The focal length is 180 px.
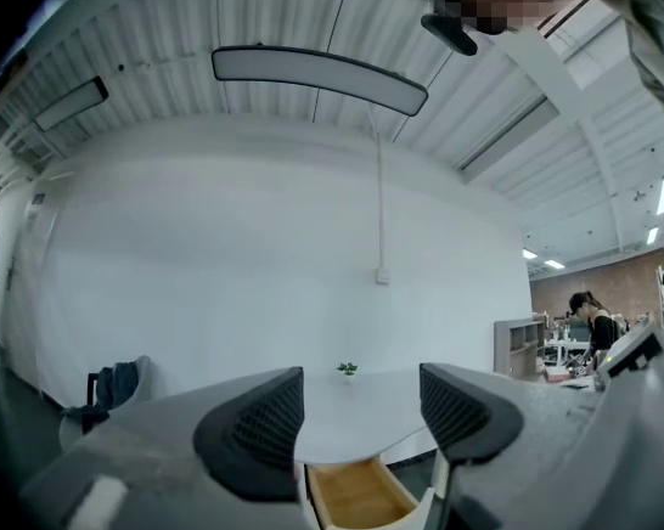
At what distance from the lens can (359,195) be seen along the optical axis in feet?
3.88

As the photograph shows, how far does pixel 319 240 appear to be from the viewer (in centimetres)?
104.9

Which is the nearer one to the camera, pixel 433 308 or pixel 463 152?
pixel 433 308

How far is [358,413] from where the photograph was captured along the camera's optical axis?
0.74m

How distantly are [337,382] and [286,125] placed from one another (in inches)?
68.85

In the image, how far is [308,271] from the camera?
99.3cm

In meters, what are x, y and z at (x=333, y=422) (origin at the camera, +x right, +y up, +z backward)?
(-0.013, -0.740, -0.700)

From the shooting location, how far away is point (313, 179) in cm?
114.9

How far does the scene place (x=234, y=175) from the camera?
3.474 feet

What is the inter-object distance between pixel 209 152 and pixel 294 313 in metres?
1.23

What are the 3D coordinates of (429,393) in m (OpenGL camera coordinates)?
(0.057, -0.078, -0.087)

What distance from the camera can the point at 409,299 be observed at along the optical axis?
3.465 ft

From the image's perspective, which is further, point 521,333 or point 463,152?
point 463,152

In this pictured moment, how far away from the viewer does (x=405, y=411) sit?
772mm

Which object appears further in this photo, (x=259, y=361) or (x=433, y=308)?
(x=433, y=308)

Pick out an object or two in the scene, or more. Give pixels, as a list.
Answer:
- drawer (360, 497)

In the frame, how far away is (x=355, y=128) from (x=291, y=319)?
1.53 meters

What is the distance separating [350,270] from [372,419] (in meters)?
0.81
